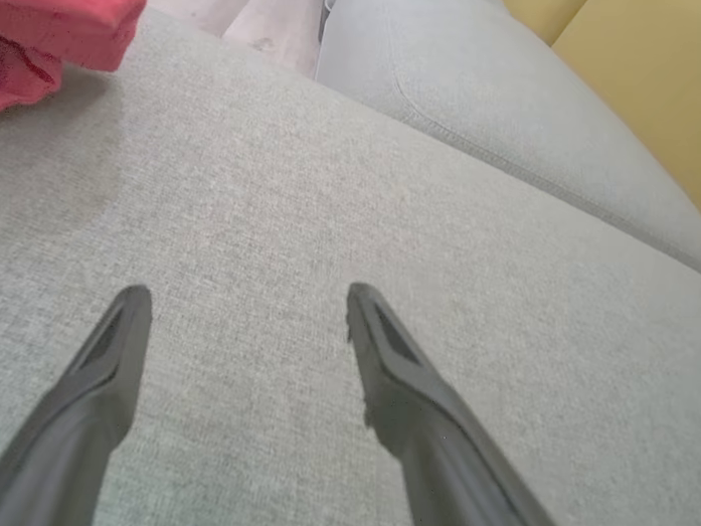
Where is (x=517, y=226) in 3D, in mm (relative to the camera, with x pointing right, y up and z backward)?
(100, 22, -328)

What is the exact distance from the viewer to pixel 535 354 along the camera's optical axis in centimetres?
23.7

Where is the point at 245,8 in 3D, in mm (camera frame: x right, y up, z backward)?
(-341, 847, -1589)

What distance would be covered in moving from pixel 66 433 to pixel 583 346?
248 millimetres

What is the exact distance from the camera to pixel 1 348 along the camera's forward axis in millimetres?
118

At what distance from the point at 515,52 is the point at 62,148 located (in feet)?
2.987

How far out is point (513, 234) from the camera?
1.032 feet

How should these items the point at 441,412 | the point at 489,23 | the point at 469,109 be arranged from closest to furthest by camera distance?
the point at 441,412
the point at 469,109
the point at 489,23

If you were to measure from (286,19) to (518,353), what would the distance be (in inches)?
68.74

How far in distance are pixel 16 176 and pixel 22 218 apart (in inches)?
0.83

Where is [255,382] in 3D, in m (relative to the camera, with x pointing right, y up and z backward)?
(-0.030, -0.038, -0.153)

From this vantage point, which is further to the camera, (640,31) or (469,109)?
(640,31)

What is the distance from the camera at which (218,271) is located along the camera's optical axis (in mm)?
175

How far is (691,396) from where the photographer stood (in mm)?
283

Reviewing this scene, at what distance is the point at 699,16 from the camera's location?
1.095 meters

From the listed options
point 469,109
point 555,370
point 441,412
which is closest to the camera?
point 441,412

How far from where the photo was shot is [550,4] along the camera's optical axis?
1.625m

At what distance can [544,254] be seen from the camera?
317 mm

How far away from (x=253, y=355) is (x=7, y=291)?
7.9cm

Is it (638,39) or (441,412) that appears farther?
(638,39)

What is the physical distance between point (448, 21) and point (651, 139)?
0.468 m

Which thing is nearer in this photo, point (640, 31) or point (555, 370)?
point (555, 370)

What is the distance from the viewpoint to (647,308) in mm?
335
